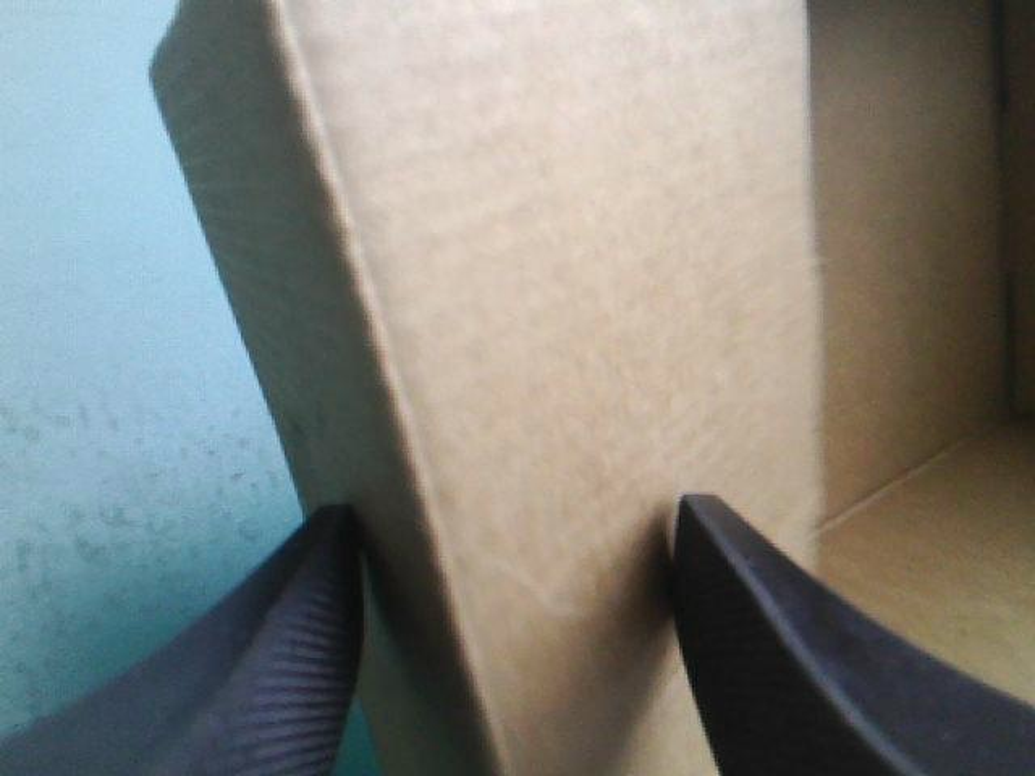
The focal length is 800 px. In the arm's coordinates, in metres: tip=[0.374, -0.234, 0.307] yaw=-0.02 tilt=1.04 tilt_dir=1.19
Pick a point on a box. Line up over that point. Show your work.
Box: at (582, 324)
Going straight down, the gripper lands at: (521, 558)
Offset right in the picture ≈ -0.009 m (measured in the arm's xy plane; from this camera angle, the point appears right of the landing spot)
Offset up in the picture ≈ 0.020 m
Picture right, in the arm's axes = (cos(yaw), sin(yaw)) = (cos(-0.02), sin(-0.02)) = (1.000, -0.020)
Picture up, in the arm's axes = (-sin(yaw), cos(yaw)) = (0.020, 1.000)
Move = offset right × picture right + offset up × picture up = -0.009 × (1.000, -0.020) + 0.020 × (0.020, 1.000) = (-0.009, 0.020) m
Target = tip + move = (0.374, -0.234) + (-0.009, 0.020) = (0.365, -0.214) m
Distance to move = √((-0.009)² + 0.020²) = 0.022 m
Already lined up (within 0.02 m)? 0.022 ≥ 0.02, so no
